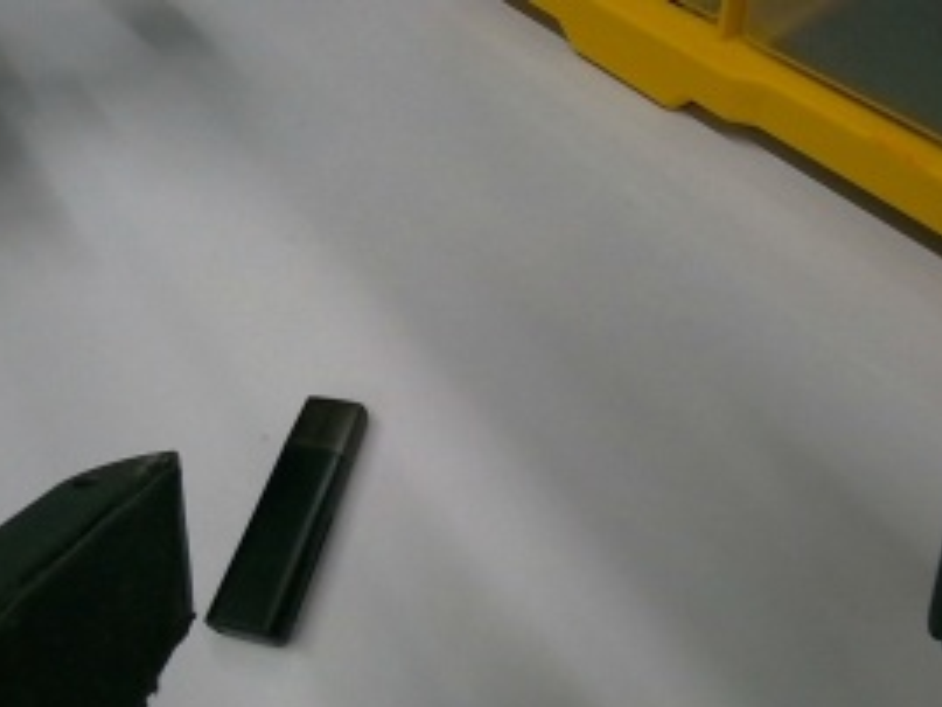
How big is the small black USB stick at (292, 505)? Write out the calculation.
Real size ~ 5.9 cm
Endpoints: (246, 634), (331, 401)
Size in the image = sqrt((331 - 246)**2 + (634 - 401)**2) = 248 px
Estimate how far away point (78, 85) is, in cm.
29.9
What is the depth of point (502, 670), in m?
0.156
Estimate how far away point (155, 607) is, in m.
0.080
